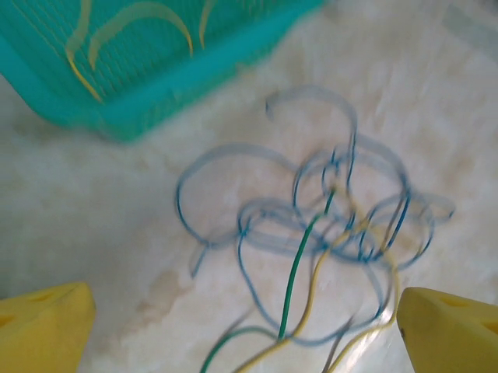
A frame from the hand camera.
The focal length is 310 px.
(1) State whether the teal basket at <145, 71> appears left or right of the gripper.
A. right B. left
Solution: B
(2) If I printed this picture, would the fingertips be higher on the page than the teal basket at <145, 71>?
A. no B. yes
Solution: A
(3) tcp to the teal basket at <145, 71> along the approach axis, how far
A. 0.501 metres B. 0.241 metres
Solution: B
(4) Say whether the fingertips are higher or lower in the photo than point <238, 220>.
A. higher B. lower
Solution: B
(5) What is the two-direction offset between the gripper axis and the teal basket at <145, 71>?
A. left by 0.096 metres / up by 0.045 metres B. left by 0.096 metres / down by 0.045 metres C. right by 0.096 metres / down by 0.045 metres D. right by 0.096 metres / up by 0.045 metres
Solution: A
